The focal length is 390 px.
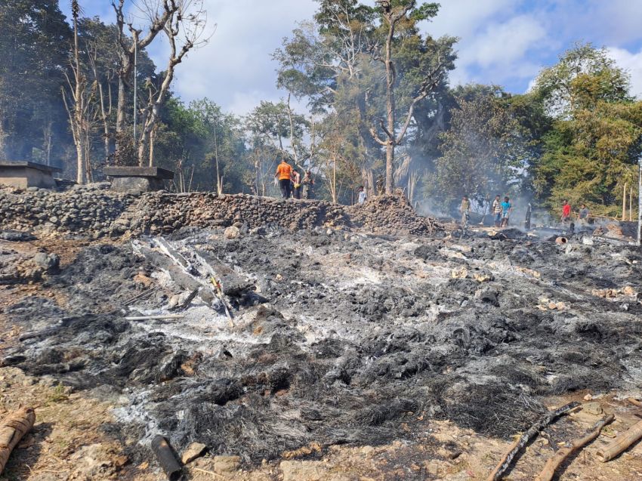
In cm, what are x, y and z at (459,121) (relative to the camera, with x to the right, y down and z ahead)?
(773, -661, 2197)

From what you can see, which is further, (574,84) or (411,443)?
(574,84)

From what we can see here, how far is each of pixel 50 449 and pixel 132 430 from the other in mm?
561

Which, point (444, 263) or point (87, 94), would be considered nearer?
point (444, 263)

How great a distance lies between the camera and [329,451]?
10.2ft

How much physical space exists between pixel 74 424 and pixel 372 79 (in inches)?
900

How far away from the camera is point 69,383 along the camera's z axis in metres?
3.99

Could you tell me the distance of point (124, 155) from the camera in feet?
41.7

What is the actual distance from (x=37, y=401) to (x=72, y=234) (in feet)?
21.8

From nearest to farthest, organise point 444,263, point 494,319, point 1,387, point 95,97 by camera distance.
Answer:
point 1,387 → point 494,319 → point 444,263 → point 95,97

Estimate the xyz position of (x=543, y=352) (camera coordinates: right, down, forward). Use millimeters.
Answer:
(2771, 1392, 4906)

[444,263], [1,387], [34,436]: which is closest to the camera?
[34,436]

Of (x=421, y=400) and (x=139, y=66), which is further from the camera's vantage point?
(x=139, y=66)

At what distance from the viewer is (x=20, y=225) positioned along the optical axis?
8977 millimetres

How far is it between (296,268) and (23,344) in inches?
190

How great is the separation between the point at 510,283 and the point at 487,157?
15.7m

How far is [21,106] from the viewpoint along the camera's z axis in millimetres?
22734

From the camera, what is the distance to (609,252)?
10.9m

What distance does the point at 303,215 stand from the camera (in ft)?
39.2

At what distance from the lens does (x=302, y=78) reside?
25656mm

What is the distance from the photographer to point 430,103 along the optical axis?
2459cm

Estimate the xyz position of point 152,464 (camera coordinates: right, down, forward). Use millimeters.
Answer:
(-1243, 1646, 2900)

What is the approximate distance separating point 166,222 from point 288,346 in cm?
637
